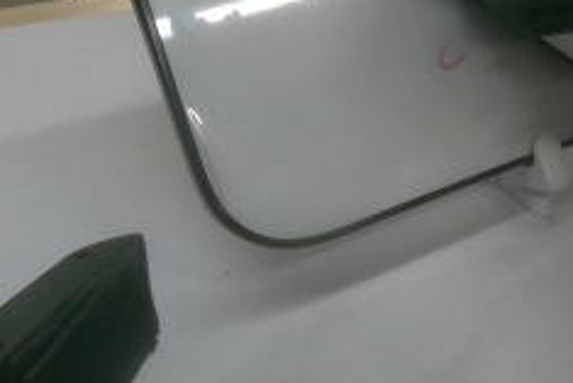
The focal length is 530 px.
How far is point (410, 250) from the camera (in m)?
0.211
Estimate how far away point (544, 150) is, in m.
0.209
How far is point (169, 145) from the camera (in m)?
0.253
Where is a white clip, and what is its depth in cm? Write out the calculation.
Pixel: (532, 184)
Edge pixels: (519, 200), (562, 157)
Size in pixels = √((562 − 519)² + (200 − 157)²) = 61 px
Actual size ≈ 2.5 cm
Depth = focal length × actual size / size in pixels = 530 × 2.5 / 61 = 21.7 cm
